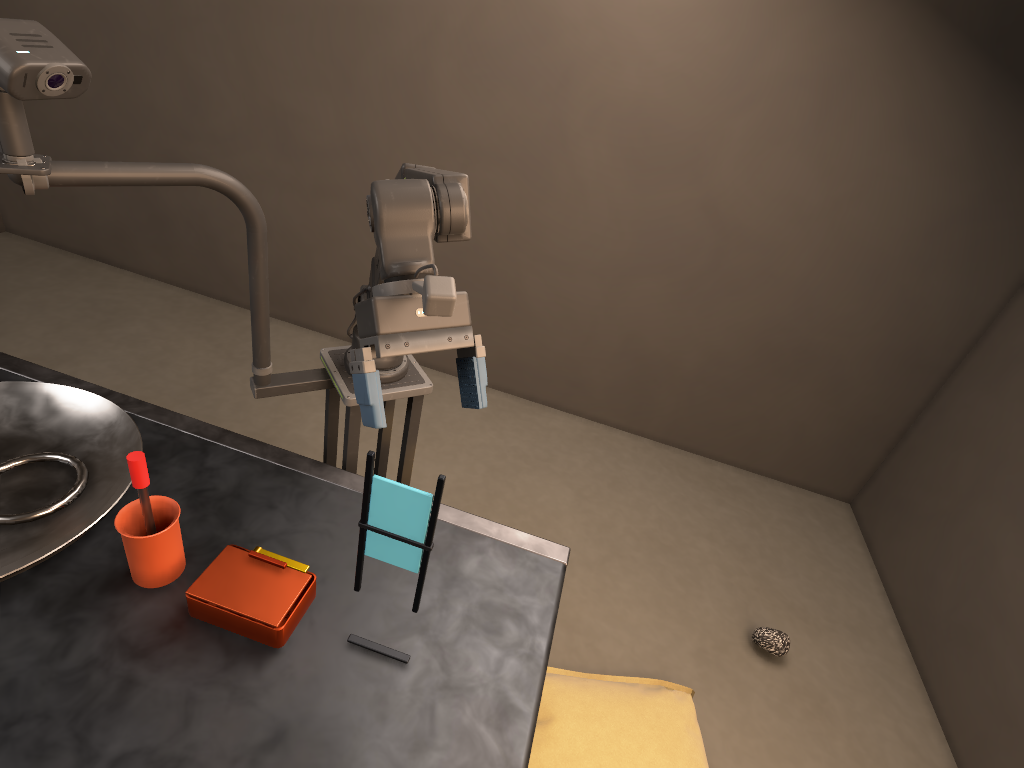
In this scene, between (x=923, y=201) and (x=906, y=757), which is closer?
(x=906, y=757)

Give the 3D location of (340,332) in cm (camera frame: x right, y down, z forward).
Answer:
(-89.6, -26.9, 288.8)

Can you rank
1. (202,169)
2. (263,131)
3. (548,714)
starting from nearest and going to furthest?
(202,169) → (548,714) → (263,131)

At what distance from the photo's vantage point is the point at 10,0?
2.411 m

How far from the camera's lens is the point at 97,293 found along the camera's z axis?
9.110 ft

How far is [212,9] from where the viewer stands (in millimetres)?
2234

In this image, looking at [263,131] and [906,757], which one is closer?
[906,757]

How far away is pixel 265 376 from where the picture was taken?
107.6 centimetres

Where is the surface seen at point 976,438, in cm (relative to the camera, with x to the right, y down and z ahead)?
(171.0, 20.1, 203.5)

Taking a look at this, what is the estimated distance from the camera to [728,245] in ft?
7.300

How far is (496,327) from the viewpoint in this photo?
2658mm

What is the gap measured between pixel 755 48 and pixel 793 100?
0.729 ft

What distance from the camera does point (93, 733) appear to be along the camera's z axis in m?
0.660

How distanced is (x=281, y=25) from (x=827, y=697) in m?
3.153

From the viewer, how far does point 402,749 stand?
71.6 centimetres

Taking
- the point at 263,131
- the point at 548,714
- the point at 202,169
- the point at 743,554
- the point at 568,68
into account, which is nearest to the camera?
the point at 202,169

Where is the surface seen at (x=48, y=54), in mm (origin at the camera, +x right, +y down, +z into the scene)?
(-507, -361, 605)

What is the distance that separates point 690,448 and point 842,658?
106.7cm

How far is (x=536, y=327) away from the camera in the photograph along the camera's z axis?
260.8 cm

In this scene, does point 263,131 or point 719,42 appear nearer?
point 719,42

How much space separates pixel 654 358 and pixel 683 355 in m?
0.128

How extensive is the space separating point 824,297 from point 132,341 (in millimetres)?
3016

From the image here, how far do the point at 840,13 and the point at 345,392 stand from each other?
1976mm
